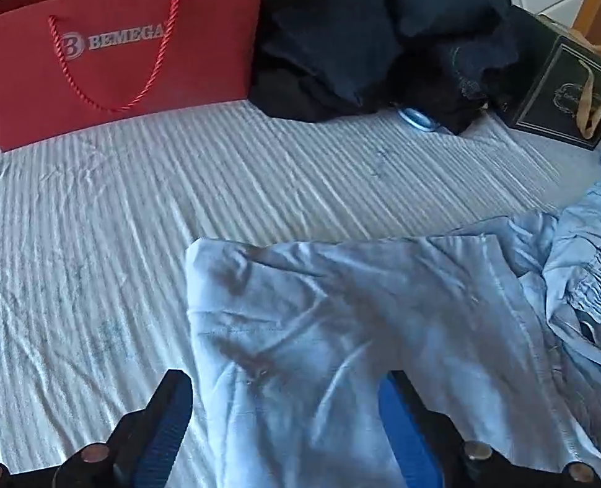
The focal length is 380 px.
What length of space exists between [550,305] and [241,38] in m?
0.36

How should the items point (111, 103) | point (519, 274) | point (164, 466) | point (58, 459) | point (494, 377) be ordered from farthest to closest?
point (111, 103)
point (519, 274)
point (494, 377)
point (58, 459)
point (164, 466)

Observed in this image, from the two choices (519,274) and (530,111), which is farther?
(530,111)

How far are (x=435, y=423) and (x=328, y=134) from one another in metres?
0.33

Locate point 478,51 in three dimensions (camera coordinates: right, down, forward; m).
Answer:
(0.184, -0.203, 0.329)

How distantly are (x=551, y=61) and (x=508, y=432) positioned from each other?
1.615 ft

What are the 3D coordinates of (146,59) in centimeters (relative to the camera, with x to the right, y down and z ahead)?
(-13.6, -17.0, 29.7)

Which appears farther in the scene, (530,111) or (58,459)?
(530,111)

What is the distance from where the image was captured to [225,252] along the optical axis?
21.7 centimetres

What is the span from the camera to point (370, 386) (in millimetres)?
178

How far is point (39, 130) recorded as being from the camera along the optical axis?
29.7 centimetres

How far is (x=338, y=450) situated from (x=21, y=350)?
194mm

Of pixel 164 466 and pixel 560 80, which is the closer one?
pixel 164 466

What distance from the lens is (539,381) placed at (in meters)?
0.21

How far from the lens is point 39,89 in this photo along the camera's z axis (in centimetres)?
26.4

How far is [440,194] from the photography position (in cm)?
34.5

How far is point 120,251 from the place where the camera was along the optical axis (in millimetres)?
242

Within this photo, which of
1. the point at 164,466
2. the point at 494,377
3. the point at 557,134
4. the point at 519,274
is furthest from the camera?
the point at 557,134

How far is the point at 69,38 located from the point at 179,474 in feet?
1.09

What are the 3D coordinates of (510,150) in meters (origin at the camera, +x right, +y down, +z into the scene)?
(0.282, -0.132, 0.449)

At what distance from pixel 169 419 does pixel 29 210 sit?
0.834 feet

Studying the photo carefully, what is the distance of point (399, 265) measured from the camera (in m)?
0.24

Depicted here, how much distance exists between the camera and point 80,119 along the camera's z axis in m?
0.31
